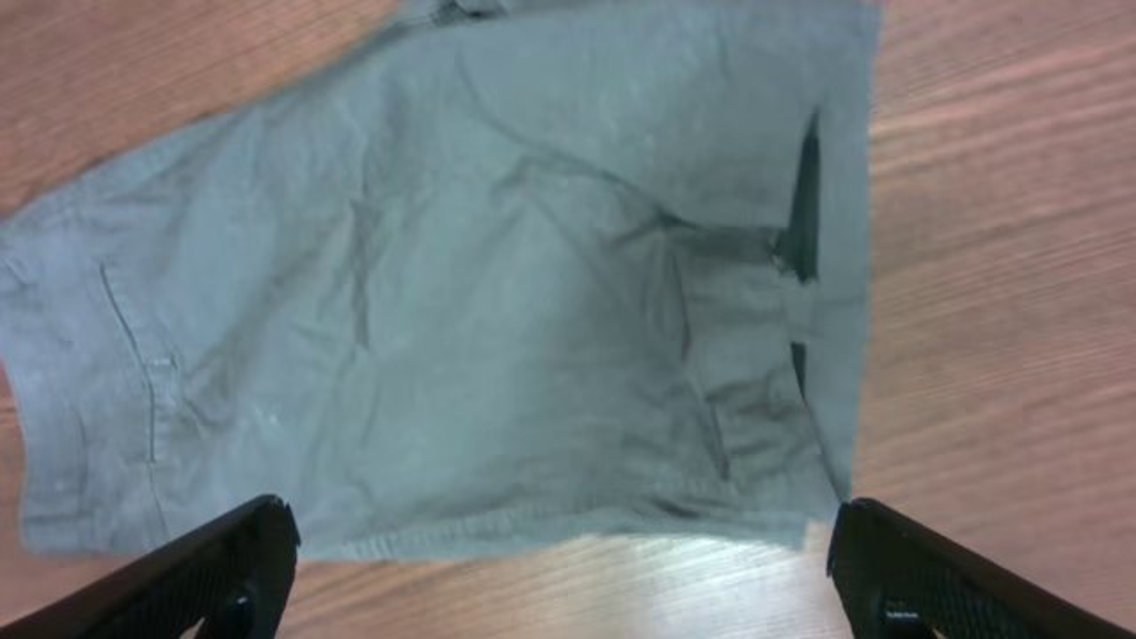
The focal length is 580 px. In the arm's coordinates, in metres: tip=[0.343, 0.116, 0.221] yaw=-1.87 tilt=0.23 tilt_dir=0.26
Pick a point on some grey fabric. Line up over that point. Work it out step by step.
Grey fabric: pixel (416, 304)
Going straight down, the gripper lands at: (618, 287)
Offset right in the image ≈ -0.116 m
Offset up in the image ≈ -0.013 m
Image right, in the arm's axes = (cos(yaw), sin(yaw)) = (cos(-1.87), sin(-1.87)) = (-0.295, -0.956)
Image up, in the arm's axes = (-sin(yaw), cos(yaw)) = (0.956, -0.295)
Move = offset right × image right + offset up × image up = -0.116 × (-0.295, -0.956) + (-0.013) × (0.956, -0.295) = (0.022, 0.115) m
Goal = tip + move = (0.343, 0.116) + (0.022, 0.115) = (0.365, 0.231) m
Distance to move = √(0.022² + 0.115²) = 0.117 m
Lined up already (within 0.02 m)? 0.117 ≥ 0.02, so no
